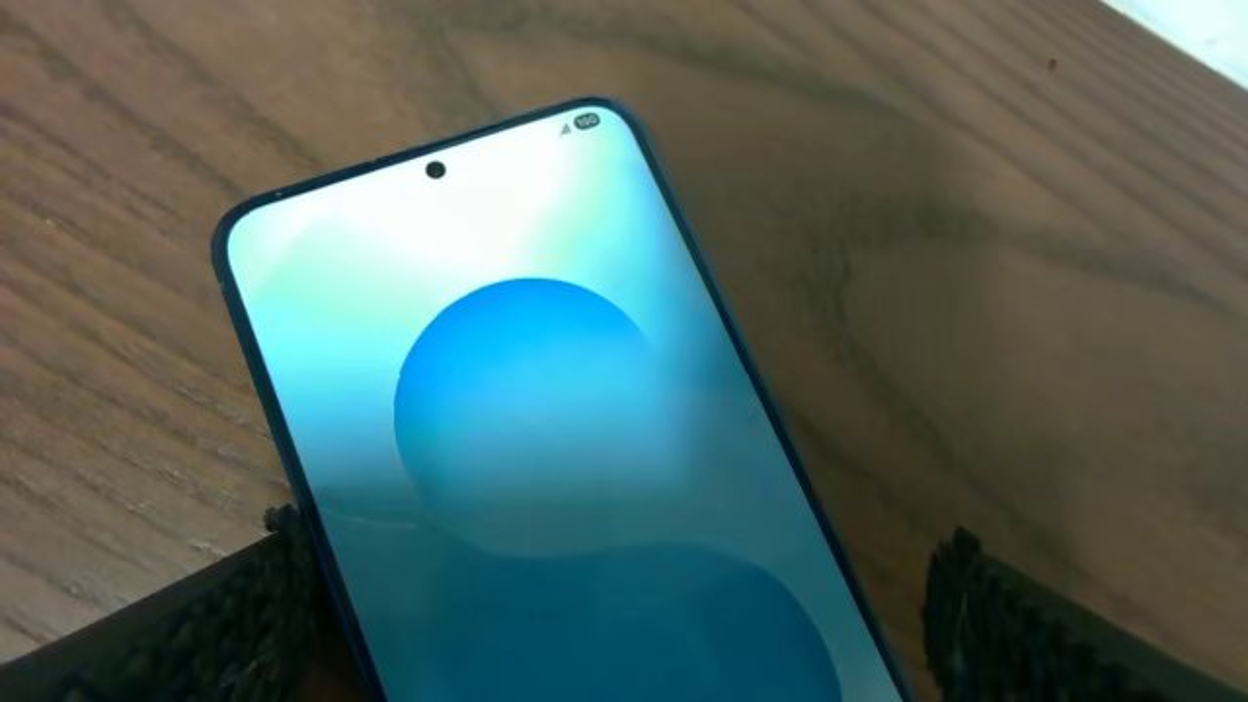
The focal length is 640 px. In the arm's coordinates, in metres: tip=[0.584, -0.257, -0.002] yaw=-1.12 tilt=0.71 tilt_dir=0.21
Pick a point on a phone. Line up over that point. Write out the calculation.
Phone: pixel (527, 408)
Going straight down, the gripper lands at: (622, 575)
Gap right in the picture ≈ -0.015 m
Gap up in the picture ≈ 0.024 m
Picture right, in the arm's axes = (cos(yaw), sin(yaw)) = (cos(-1.12), sin(-1.12)) = (0.436, -0.900)
Picture up, in the arm's axes = (-sin(yaw), cos(yaw)) = (0.900, 0.436)
Move = gap right * picture right + gap up * picture up = -0.015 * (0.436, -0.900) + 0.024 * (0.900, 0.436) = (0.015, 0.024) m
New position = tip + move = (0.584, -0.257) + (0.015, 0.024) = (0.599, -0.233) m
Distance to move = sqrt(0.015^2 + 0.024^2) = 0.028 m
Lined up before moving (within 0.02 m)? 0.028 >= 0.02, so no
